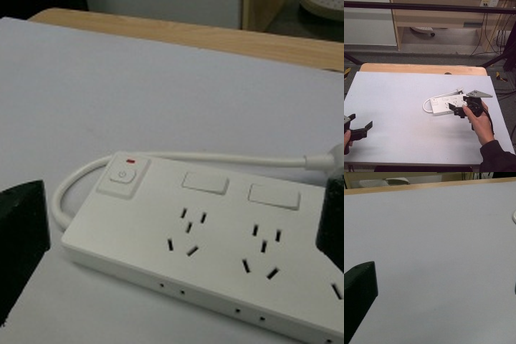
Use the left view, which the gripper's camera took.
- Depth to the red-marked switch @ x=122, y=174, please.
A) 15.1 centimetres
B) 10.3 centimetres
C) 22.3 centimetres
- C) 22.3 centimetres
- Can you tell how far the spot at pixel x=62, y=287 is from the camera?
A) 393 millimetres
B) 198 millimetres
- B) 198 millimetres
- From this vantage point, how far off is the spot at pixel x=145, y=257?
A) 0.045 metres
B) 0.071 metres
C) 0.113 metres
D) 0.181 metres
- D) 0.181 metres
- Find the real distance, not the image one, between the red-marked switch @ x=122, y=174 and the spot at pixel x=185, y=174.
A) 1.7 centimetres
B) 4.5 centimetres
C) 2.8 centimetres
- B) 4.5 centimetres
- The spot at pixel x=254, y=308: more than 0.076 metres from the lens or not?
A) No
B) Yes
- B) Yes
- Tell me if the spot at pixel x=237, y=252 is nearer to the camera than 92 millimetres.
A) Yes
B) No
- B) No
